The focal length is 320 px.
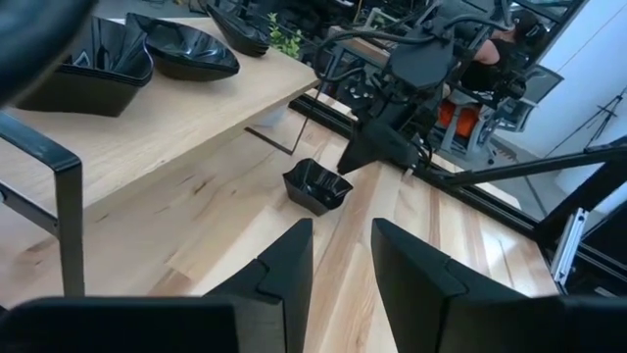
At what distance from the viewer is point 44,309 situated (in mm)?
35

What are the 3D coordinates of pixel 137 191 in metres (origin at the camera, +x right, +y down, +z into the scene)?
(-0.101, 0.007, 0.179)

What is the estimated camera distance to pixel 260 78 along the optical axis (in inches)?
14.20

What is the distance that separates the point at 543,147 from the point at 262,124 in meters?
4.232

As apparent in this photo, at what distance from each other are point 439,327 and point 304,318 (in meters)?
0.035

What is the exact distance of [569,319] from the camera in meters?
0.035

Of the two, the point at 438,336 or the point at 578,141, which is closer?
the point at 438,336

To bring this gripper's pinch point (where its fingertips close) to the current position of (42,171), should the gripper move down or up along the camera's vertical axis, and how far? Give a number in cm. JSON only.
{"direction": "up", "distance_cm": 2.3}

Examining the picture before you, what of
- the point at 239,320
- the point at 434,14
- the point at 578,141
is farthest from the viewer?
the point at 578,141

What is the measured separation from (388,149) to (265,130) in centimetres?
24.3

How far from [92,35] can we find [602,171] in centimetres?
75.4

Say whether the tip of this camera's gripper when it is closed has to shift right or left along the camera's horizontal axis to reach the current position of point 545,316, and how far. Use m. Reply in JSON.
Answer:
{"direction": "right", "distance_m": 0.017}

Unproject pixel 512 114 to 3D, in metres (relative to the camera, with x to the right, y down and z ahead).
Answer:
(2.012, -0.668, 3.210)

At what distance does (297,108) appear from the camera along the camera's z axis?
0.701 m

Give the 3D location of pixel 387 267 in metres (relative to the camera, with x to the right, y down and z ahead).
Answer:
(0.020, 0.024, 0.089)

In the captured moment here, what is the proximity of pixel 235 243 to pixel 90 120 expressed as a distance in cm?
19.9

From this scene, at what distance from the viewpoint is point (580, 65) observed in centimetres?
329.7

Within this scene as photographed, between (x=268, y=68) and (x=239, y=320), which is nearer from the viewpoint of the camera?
(x=239, y=320)

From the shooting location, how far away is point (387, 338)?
33.5 centimetres

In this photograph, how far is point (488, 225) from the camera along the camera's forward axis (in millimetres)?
635

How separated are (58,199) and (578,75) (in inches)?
175.72

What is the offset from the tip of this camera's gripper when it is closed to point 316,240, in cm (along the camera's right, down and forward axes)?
(-0.8, 6.0, 30.1)

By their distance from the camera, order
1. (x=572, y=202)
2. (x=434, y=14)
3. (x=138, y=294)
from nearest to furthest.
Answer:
(x=138, y=294) < (x=434, y=14) < (x=572, y=202)

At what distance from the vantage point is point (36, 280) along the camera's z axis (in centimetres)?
24.9

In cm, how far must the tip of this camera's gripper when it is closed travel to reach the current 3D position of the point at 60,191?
12.0

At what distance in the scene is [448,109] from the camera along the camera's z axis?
6.968 ft

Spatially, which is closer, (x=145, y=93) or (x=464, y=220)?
(x=145, y=93)
